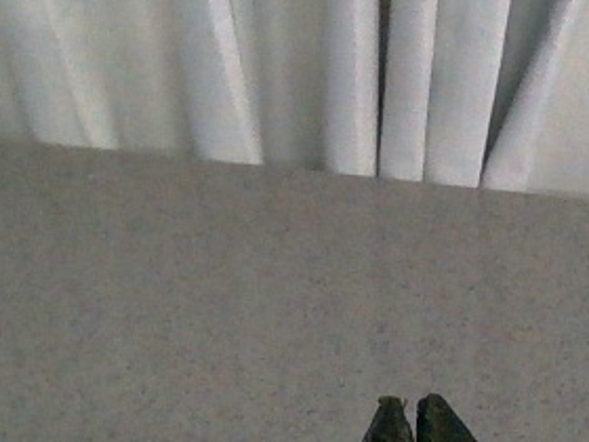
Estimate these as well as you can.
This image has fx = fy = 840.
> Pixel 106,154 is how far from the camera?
~0.657 m.
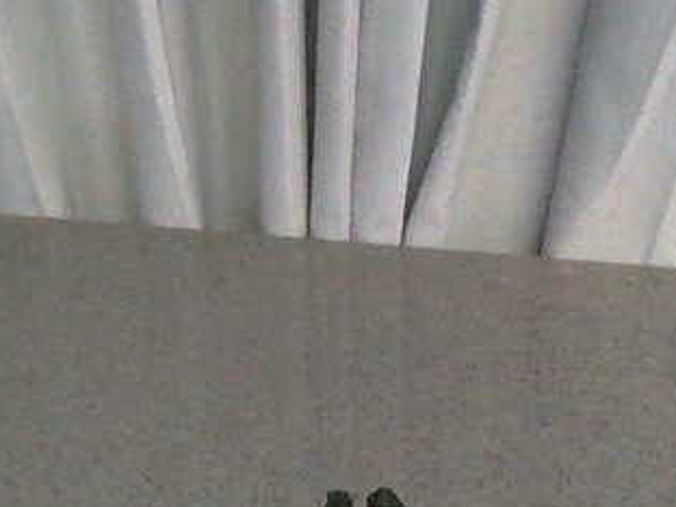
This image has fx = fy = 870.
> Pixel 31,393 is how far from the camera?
~0.499 m.
